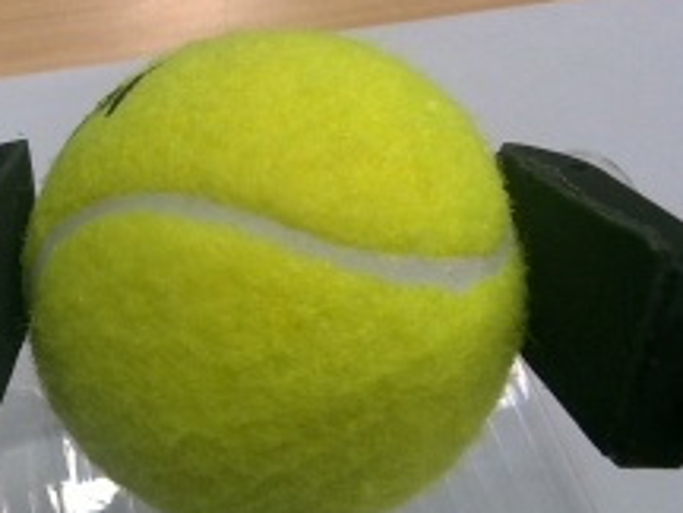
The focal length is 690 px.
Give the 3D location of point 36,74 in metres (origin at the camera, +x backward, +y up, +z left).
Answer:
(-0.256, 0.073, 0.121)

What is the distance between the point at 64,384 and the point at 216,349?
0.02m

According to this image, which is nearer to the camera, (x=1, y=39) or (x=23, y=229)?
(x=23, y=229)

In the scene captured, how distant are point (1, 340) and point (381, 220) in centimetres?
5.2

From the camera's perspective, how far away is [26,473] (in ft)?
0.59

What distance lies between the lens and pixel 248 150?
79 mm

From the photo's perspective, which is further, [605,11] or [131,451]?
[605,11]

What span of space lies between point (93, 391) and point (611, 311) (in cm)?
6.4

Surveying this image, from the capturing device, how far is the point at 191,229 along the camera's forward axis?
0.250ft

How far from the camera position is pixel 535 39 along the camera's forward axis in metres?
0.32

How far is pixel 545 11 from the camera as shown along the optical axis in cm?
33.3

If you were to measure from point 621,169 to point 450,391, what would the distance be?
0.761 ft

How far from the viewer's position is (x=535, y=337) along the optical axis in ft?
0.34

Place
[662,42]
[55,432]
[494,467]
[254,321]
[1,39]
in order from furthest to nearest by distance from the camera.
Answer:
[662,42] > [1,39] > [494,467] > [55,432] > [254,321]

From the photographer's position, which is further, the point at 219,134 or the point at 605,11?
the point at 605,11

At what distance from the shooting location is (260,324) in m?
0.08

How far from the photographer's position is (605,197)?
0.316 ft

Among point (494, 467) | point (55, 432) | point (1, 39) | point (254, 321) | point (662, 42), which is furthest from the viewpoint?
point (662, 42)

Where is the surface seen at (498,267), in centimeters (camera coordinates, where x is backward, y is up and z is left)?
(-9.1, -0.1, -1.9)

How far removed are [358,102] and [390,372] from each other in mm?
33

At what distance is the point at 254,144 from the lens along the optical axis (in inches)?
3.13

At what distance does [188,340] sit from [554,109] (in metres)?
0.26

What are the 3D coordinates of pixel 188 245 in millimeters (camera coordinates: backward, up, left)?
(-76, 1, 17)
